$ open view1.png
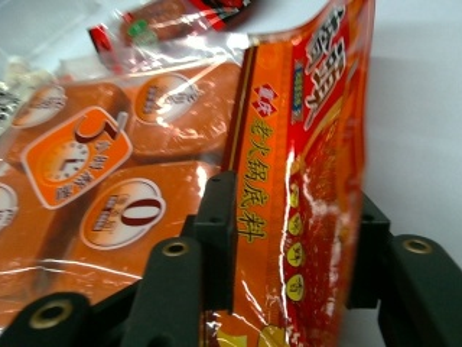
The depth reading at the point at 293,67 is 16.0 cm.
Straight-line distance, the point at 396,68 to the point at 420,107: 3.2 cm.
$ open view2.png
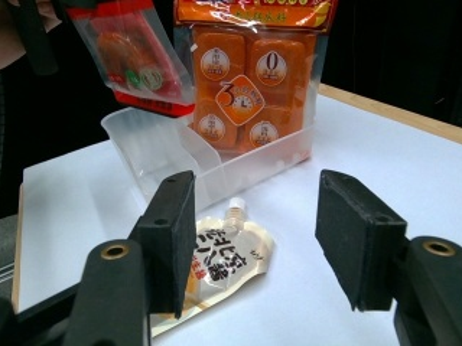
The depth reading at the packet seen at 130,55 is 24.0 cm.
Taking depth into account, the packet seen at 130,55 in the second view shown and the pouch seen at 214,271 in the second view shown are 18.6 cm apart.
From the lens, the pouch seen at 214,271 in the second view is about 26.2 cm away.
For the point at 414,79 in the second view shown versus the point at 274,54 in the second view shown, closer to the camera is the point at 274,54 in the second view shown.
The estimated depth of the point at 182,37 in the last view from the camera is 37.8 cm.
